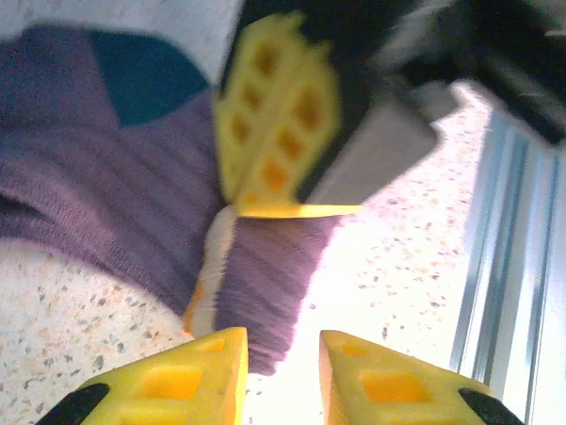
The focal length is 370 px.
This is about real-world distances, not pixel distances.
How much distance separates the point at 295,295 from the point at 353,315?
0.181ft

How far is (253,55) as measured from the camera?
0.10 meters

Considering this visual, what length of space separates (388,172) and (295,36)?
4.6cm

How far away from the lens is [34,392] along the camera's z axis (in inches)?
4.60

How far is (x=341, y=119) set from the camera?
0.08 metres

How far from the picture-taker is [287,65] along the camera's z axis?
0.295 feet

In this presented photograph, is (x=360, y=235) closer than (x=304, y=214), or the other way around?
(x=304, y=214)

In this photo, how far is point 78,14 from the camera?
15.5 centimetres

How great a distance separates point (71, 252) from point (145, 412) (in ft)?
0.27

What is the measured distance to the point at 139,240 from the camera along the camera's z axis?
127mm

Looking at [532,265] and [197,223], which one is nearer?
[197,223]

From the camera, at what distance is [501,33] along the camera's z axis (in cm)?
7.8

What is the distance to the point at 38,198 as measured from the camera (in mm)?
107

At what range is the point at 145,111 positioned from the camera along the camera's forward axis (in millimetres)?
141

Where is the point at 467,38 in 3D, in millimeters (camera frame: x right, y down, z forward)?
(40, -38, 80)

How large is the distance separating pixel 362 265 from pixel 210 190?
0.266ft

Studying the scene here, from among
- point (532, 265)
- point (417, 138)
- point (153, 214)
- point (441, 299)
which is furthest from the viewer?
point (532, 265)

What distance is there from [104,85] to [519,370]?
0.24 m

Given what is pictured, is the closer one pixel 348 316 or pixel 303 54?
pixel 303 54

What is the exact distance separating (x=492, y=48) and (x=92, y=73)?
5.14 inches

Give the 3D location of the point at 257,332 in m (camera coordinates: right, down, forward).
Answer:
(-0.008, 0.036, 0.110)

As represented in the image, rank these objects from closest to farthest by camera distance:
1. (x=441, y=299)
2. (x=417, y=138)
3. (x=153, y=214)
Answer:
(x=417, y=138) < (x=153, y=214) < (x=441, y=299)

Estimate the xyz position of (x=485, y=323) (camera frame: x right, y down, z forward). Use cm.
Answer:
(10.9, 6.0, 19.7)
